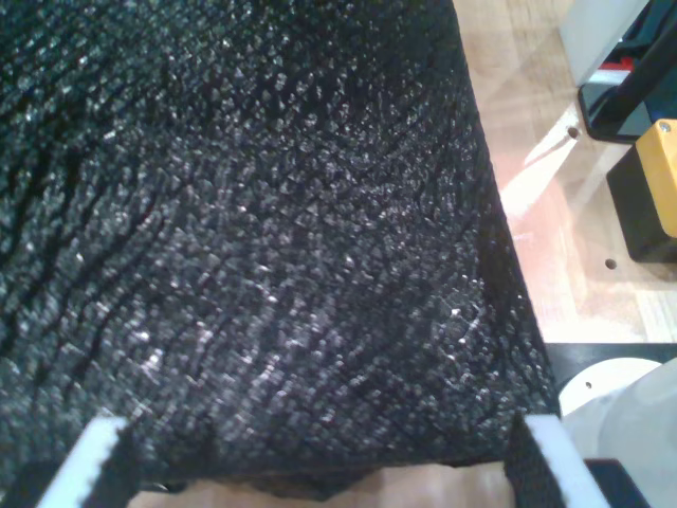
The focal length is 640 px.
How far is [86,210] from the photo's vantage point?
254mm

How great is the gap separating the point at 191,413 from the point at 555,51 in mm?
390

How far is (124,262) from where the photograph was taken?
0.246 meters

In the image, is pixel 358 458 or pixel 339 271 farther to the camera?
pixel 339 271

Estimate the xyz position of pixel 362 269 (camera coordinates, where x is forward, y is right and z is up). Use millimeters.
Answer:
(263, 9, -4)

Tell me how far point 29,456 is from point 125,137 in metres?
0.132

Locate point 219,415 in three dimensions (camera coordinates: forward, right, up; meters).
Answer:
(0.228, -0.042, -0.055)

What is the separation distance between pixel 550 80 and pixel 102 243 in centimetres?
34.8

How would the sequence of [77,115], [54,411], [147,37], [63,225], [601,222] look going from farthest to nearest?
1. [601,222]
2. [147,37]
3. [77,115]
4. [63,225]
5. [54,411]

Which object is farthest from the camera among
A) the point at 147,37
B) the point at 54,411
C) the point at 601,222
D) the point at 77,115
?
the point at 601,222

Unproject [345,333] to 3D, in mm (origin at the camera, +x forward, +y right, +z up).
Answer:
(248, 2, -29)

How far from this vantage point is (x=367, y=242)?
270 mm

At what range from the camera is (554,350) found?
0.365 metres

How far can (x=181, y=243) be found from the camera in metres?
0.254

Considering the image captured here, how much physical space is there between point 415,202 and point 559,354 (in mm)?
143

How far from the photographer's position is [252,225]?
0.866 ft

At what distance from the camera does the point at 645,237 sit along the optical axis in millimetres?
393

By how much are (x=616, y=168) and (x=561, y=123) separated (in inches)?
2.03

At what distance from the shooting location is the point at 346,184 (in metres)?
0.283

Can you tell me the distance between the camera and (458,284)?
269 millimetres

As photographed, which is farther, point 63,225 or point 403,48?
point 403,48

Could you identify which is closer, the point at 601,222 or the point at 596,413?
the point at 596,413

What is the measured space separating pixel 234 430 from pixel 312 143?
0.132 metres
